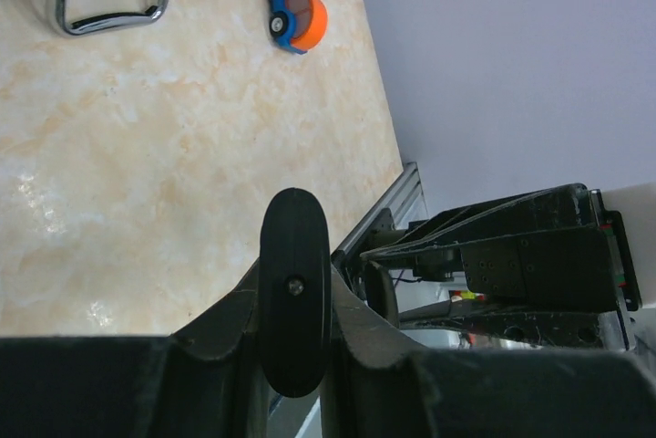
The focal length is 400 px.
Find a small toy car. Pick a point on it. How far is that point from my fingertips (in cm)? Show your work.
Where the fingertips would meet: at (293, 270), depth ≈ 14.9 cm
Small toy car: at (307, 29), depth ≈ 45.3 cm
Forward = object depth - fingertip depth = 45.3 - 14.9 = 30.4 cm
Right of the fingertips ≈ 1.6 cm
Down from the fingertips ≈ -23.8 cm
Straight-line distance = √(forward² + right² + down²) = √(30.4² + 1.6² + (-23.8)²) = 38.6 cm
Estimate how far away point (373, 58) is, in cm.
72.4
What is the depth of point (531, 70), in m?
0.683
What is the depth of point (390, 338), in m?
0.084
